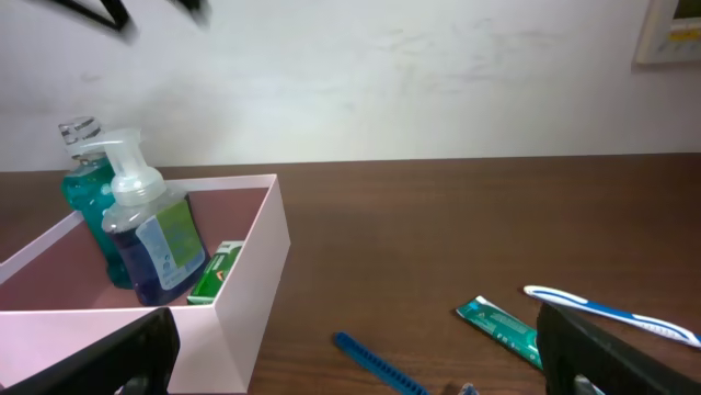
1. Would lining up on the toothbrush near (x=663, y=328) mean heading right?
Yes.
2. In the wrist camera image, does the gripper need to move up or down to point straight at the toothbrush near (x=663, y=328)?
Down in the wrist-cam view.
3. In gripper-forward terms, how far away is the toothbrush near (x=663, y=328) from the tips?
The toothbrush near (x=663, y=328): 137mm.
